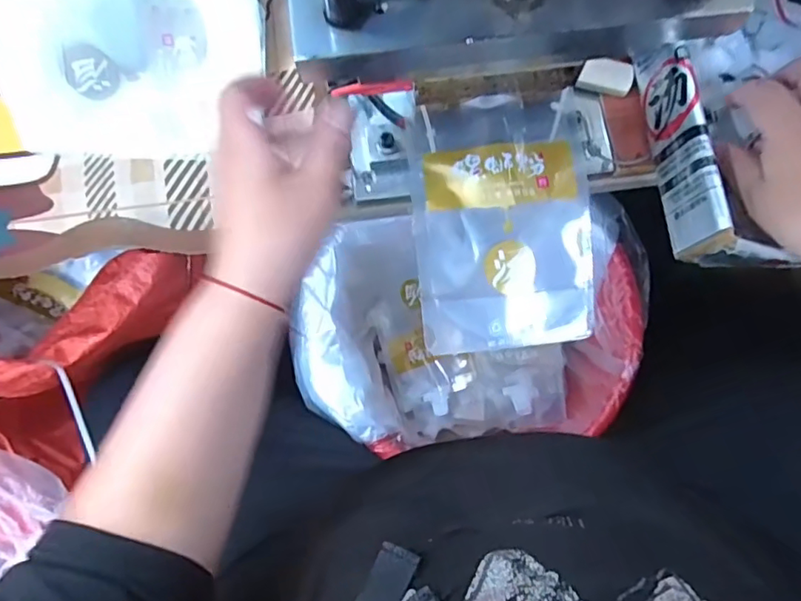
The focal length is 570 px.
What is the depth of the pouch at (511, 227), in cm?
37.2
